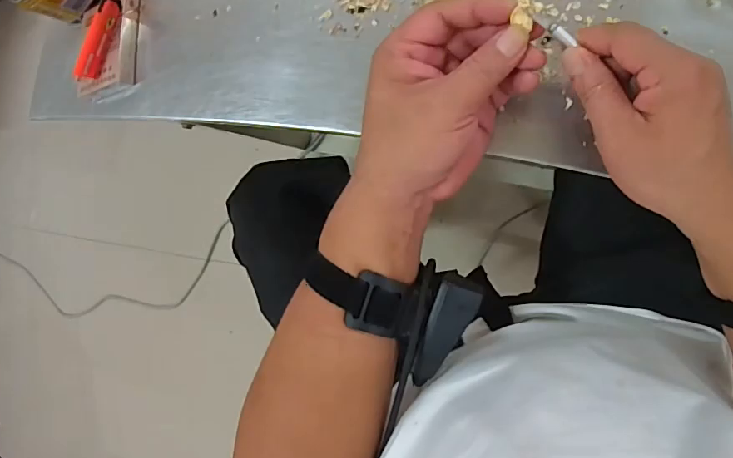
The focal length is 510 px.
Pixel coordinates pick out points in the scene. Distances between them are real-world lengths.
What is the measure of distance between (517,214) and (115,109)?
0.817 meters

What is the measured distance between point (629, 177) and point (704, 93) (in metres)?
0.062

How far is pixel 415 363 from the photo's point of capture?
0.326 meters

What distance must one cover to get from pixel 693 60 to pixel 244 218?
483 mm

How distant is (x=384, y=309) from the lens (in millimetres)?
306

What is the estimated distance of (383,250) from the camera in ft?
1.002

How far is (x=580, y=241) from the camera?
42.8 centimetres

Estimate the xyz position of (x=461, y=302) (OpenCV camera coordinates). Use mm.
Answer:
(61, 47, 323)

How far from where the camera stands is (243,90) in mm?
385

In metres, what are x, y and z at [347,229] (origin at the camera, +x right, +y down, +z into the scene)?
(-0.012, 0.000, 0.308)

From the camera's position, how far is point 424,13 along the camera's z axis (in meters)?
0.283

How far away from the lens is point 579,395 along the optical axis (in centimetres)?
26.2

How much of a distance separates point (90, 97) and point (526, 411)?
0.446 meters

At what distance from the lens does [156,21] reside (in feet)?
1.333

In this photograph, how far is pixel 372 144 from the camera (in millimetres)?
295

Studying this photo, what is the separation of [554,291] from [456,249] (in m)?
0.629

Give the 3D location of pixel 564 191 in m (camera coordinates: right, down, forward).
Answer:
(0.192, -0.040, 0.475)
